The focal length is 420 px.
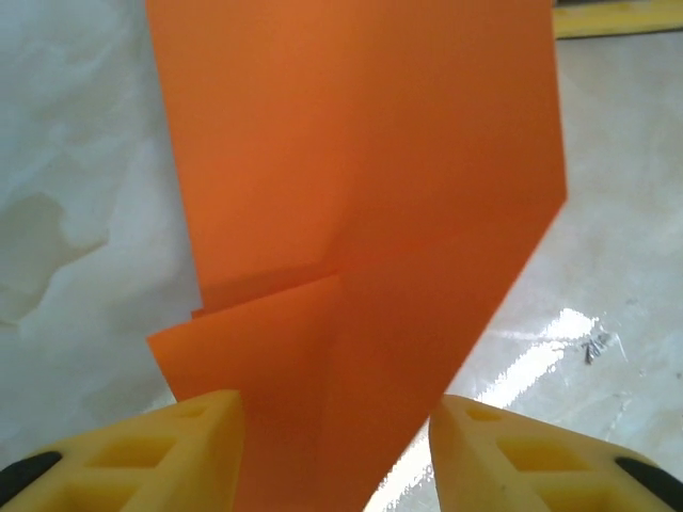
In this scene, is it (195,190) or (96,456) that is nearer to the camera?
(96,456)

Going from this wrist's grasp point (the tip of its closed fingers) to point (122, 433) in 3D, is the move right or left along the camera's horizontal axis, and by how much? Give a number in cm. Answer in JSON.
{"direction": "left", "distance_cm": 3.7}

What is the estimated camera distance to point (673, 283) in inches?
5.28

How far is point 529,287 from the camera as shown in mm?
130

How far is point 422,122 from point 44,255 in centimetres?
11.6

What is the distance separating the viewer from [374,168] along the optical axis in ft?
0.40

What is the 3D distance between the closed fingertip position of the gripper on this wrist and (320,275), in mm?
40

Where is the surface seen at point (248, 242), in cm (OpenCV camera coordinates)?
(-2.5, -0.5, 12.0)

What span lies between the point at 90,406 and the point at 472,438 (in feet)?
0.35

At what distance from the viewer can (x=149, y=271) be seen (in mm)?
121

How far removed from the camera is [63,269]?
0.12 m

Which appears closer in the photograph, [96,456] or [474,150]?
[96,456]

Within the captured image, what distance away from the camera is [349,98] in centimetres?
12.2

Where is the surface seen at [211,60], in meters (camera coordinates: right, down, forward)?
(-0.035, -0.057, 0.118)

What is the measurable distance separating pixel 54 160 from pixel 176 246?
4.3cm

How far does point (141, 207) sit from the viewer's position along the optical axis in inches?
4.78

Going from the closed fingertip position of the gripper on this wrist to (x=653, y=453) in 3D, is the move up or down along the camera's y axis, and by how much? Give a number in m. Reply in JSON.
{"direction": "down", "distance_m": 0.027}

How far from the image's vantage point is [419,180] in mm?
123

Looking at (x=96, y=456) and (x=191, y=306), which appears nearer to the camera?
(x=96, y=456)

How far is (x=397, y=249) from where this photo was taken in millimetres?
122

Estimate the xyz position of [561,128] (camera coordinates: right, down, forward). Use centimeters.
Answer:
(7.0, -4.1, 12.9)

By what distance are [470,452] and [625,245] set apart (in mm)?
103

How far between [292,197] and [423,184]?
1.50 inches

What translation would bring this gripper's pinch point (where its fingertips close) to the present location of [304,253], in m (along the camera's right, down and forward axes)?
(-0.009, -0.036, 0.028)

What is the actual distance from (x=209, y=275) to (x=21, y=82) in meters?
0.08
